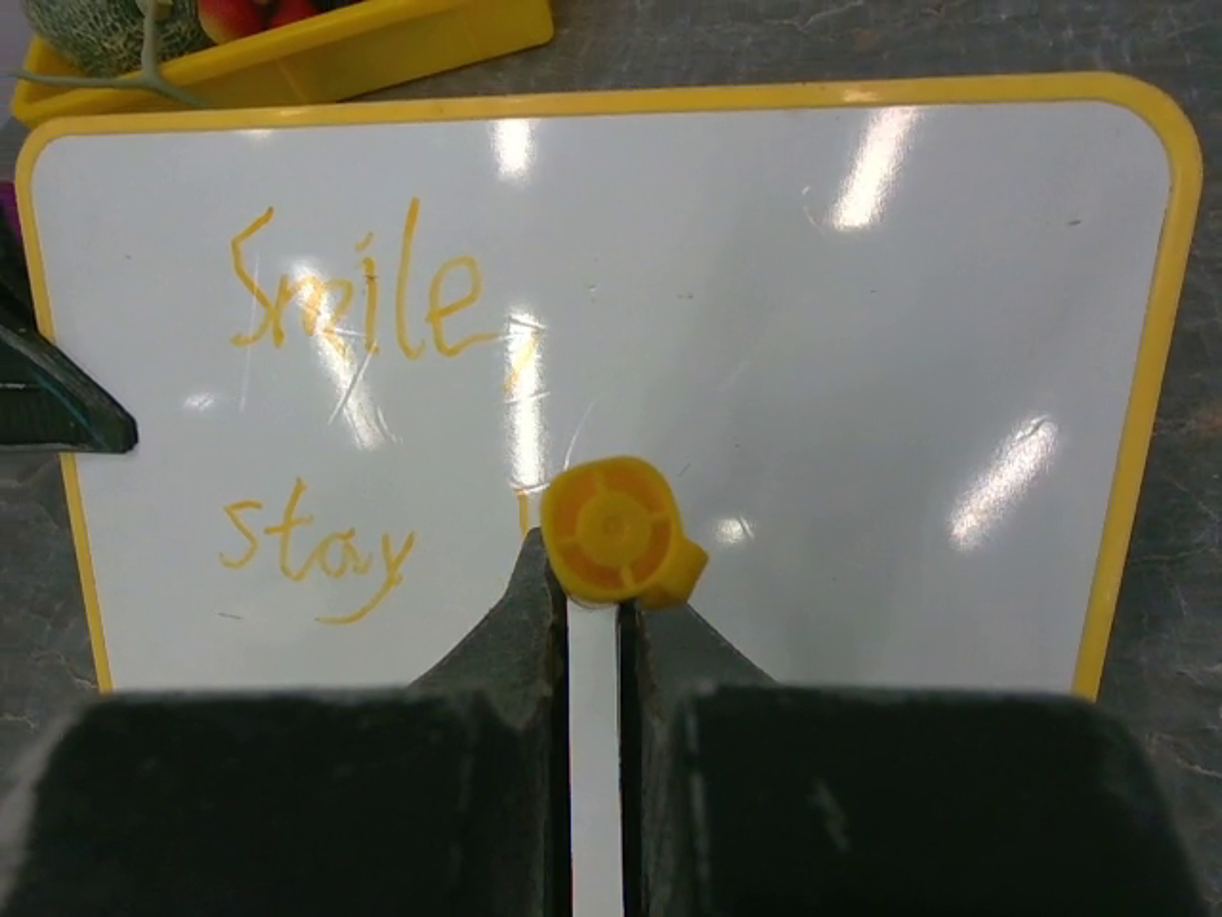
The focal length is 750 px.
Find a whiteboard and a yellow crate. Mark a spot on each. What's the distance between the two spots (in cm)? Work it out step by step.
Whiteboard: pixel (871, 310), depth: about 18.6 cm
Yellow crate: pixel (367, 46), depth: about 46.9 cm
Difference across the image: about 31.3 cm
Depth difference = 46.9 - 18.6 = 28.3 cm
Total distance = sqrt(difference across the image^2 + depth difference^2) = sqrt(31.3^2 + 28.3^2) = 42.2 cm
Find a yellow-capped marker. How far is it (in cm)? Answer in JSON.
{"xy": [617, 545], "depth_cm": 9.3}
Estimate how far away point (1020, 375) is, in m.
0.179
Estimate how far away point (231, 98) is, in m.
0.489
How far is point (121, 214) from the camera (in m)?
0.248
